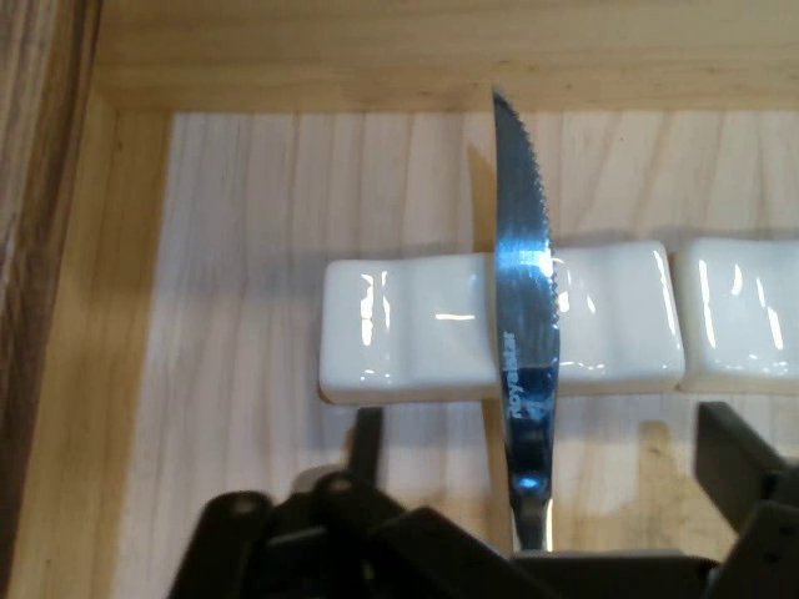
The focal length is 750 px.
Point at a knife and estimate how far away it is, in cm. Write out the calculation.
Position in the image: (528, 336)
Opposite edges: (496, 321), (557, 317)
Apparent size = √((557 - 496)² + (321 - 317)²) = 61 px
Actual size ≈ 1.7 cm
Depth = focal length × actual size / apparent size = 750 × 1.7 / 61 = 20.9 cm
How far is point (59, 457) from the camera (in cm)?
24.4
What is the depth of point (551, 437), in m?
0.22
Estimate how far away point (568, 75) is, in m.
0.24
